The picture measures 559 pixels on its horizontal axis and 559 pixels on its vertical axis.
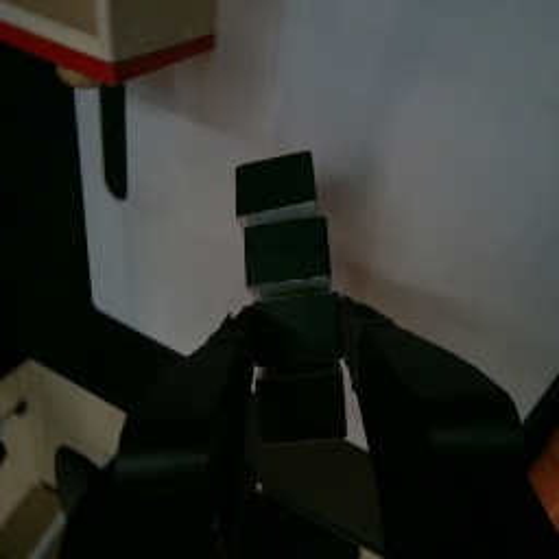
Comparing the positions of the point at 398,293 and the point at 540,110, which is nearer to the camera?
the point at 540,110

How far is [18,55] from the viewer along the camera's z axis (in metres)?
0.258

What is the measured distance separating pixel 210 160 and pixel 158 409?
180mm

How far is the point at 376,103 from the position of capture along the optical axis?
0.190 meters

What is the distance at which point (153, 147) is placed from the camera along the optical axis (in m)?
0.247

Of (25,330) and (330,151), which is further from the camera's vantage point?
(25,330)

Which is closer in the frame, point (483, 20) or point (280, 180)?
point (280, 180)

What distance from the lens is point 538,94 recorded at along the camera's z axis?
0.543 ft

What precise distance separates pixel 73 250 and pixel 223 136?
0.609 feet

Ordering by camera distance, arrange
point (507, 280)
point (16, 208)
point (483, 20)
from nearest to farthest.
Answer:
point (483, 20) → point (507, 280) → point (16, 208)

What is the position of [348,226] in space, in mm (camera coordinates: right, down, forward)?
(43, -25, 221)

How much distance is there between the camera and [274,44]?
0.197 metres

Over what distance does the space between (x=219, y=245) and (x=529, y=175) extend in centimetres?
19.6

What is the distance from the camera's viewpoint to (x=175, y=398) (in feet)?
0.266

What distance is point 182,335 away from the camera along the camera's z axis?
30.7cm

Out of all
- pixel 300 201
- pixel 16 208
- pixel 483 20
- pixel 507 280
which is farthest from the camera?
pixel 16 208

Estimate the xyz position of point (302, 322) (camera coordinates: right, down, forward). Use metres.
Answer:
(0.008, 0.013, 0.137)

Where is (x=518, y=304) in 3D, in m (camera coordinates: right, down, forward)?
(0.142, 0.012, 0.203)

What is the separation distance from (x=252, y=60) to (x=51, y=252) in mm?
251

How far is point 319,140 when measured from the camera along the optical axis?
20.8 cm

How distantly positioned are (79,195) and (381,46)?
0.824 feet

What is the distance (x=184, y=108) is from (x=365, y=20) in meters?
0.121

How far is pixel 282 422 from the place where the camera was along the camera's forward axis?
0.442 feet
